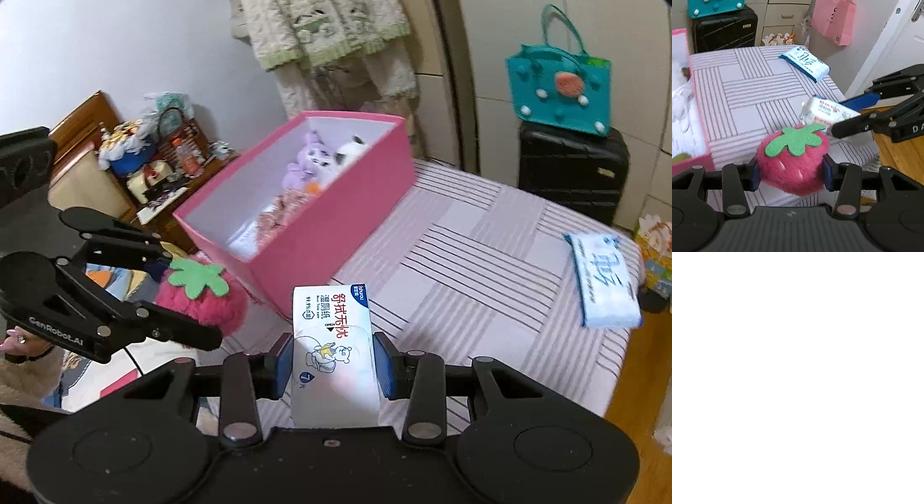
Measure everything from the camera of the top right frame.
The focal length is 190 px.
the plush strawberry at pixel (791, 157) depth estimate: 11.8 cm.
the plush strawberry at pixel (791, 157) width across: 4.5 cm.
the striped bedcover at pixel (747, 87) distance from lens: 39.3 cm.
